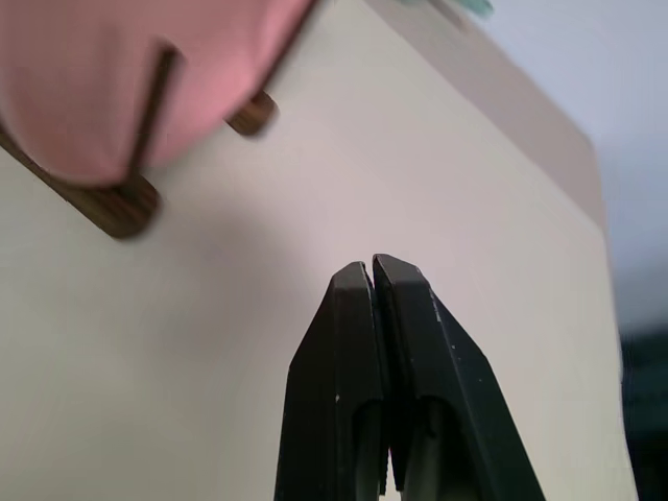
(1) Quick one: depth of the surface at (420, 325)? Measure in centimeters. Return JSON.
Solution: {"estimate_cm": 6.7}
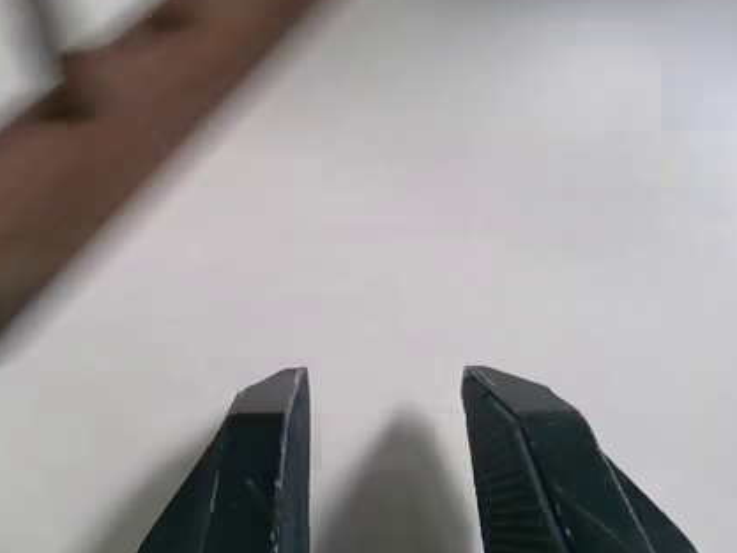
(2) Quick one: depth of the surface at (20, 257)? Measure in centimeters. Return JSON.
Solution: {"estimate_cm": 12.0}
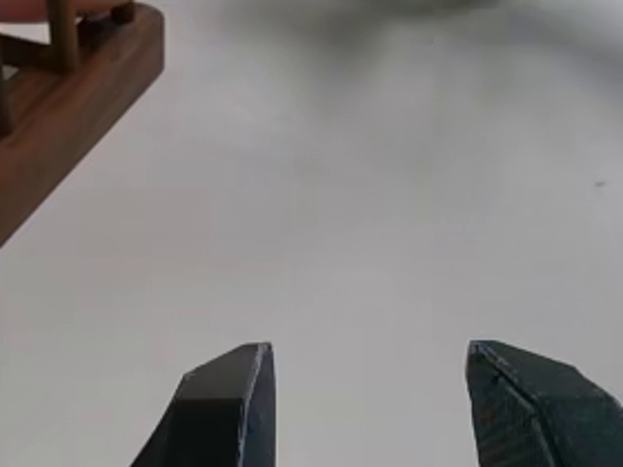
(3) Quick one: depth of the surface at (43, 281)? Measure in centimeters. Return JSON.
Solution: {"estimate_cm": 22.1}
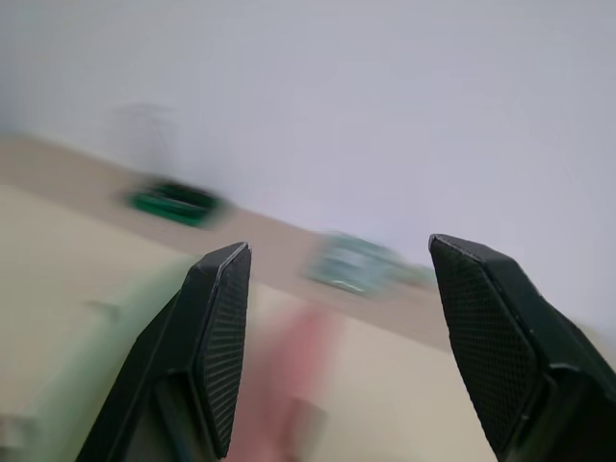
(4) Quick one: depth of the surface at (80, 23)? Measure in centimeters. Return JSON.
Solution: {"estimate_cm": 78.2}
